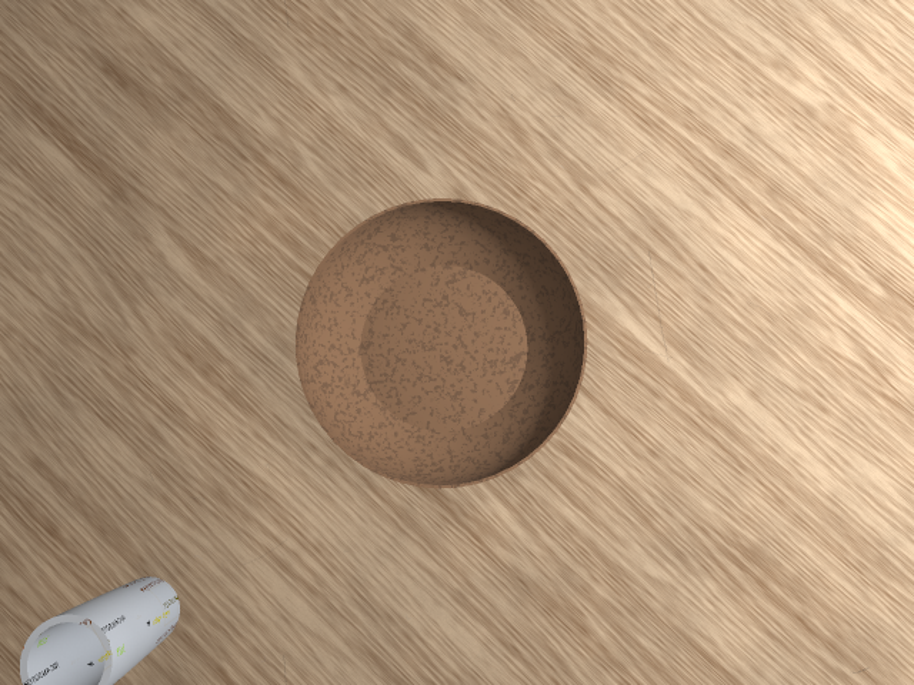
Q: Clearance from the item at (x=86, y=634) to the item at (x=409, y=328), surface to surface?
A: ~0.110 meters
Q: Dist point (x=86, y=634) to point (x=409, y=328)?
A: ~0.197 meters
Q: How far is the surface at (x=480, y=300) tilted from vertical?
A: ~90°
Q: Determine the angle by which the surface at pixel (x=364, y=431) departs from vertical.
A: ~39°
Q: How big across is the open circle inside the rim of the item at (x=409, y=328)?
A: ~0.124 meters
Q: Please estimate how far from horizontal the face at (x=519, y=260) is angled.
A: ~51°
